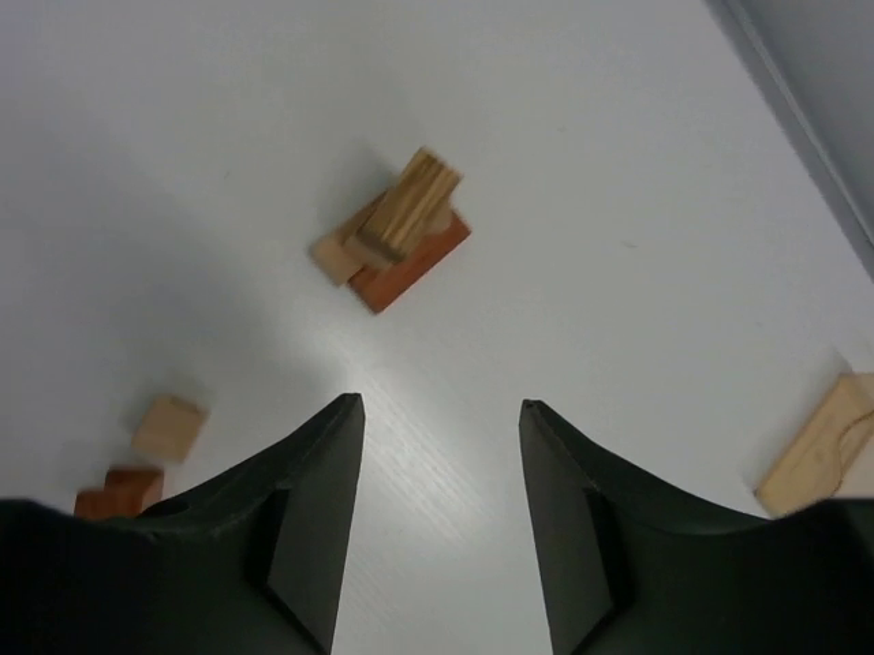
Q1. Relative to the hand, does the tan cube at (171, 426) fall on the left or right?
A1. left

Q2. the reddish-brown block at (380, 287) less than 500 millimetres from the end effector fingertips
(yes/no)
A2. yes

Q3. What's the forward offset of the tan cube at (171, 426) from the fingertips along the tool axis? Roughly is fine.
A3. approx. 78 millimetres

